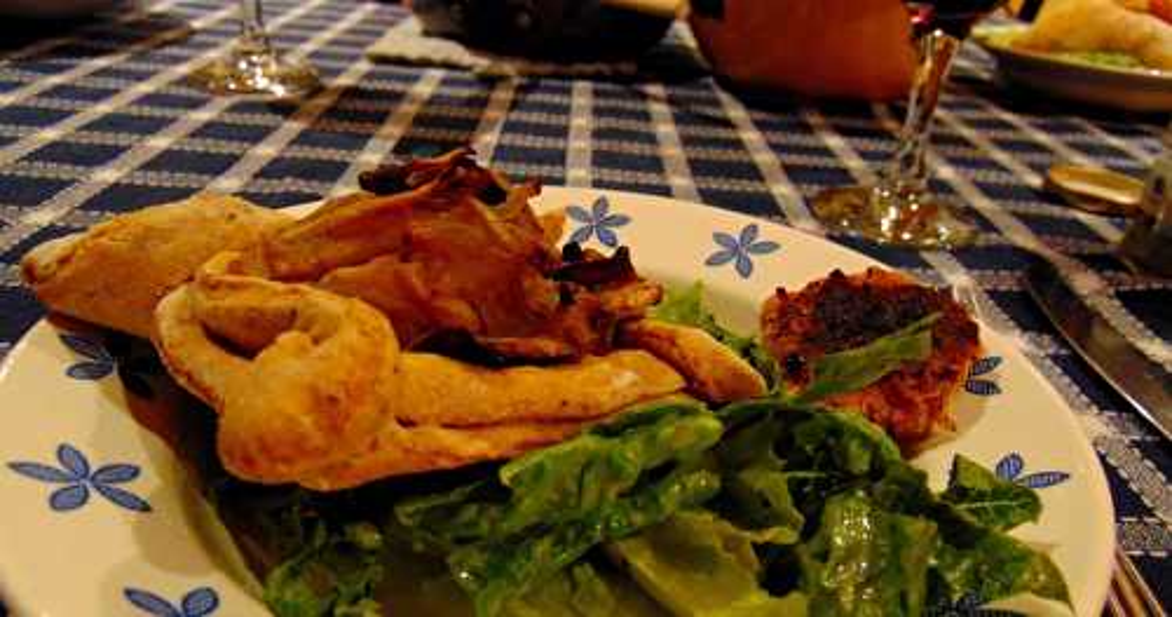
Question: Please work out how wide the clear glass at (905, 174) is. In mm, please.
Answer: The clear glass at (905, 174): about 85 millimetres.

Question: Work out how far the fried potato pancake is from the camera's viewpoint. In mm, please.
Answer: About 433 millimetres from the camera.

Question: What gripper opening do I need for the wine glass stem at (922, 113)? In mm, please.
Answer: I'd put it at 9 millimetres.

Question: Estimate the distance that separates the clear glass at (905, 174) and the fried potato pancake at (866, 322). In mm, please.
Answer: ~189 millimetres

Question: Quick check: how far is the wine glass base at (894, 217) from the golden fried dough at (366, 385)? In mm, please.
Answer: 303 millimetres or so.

